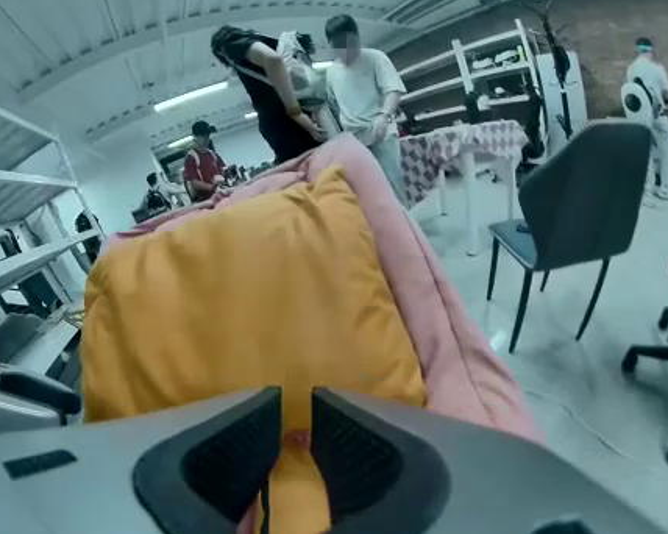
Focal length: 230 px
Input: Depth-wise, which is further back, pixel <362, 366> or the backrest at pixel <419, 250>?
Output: The backrest at pixel <419, 250>.
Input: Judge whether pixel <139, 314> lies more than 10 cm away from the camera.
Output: Yes.
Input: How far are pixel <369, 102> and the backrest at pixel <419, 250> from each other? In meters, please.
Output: Roughly 1.144 m.
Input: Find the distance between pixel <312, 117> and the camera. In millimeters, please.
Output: Roughly 1048 mm.
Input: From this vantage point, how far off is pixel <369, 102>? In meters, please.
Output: Roughly 1.097 m.
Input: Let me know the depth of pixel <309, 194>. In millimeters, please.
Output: Roughly 312 mm.
